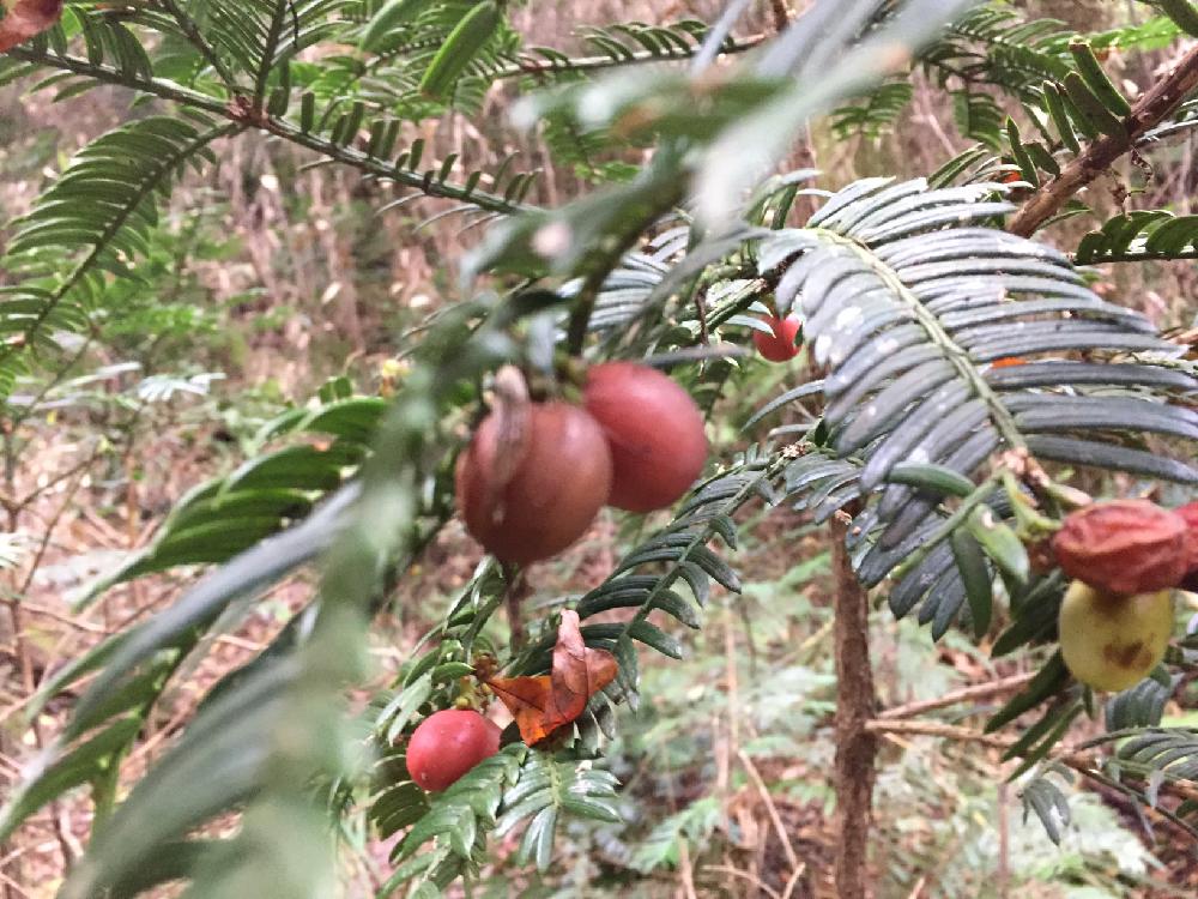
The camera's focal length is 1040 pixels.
Operator: Pixel (307, 694) and the yellowish-green fruit seen at (1113, 634): which one is nearer to the camera?
Robot: Pixel (307, 694) is the nearer one.
Operator: Which is closer to the camera if you compare the cluster of fruit seen at (579, 460) and pixel (873, 330)?
Robot: It looks like the cluster of fruit seen at (579, 460) is nearer.
Operator: Q: distance between the cluster of fruit seen at (579, 460) and the yellowish-green fruit seen at (1113, 634)?
Robot: My estimate is 0.08 m.
Operator: Depth estimate for pixel (489, 476), please.
Robot: That's 0.13 m.
Operator: How far is pixel (976, 397) from me, looking through this camera?
Robot: The depth is 0.17 m.
Operator: Please determine how far apart pixel (307, 694) and pixel (976, 397) are.
Robot: Roughly 0.12 m.
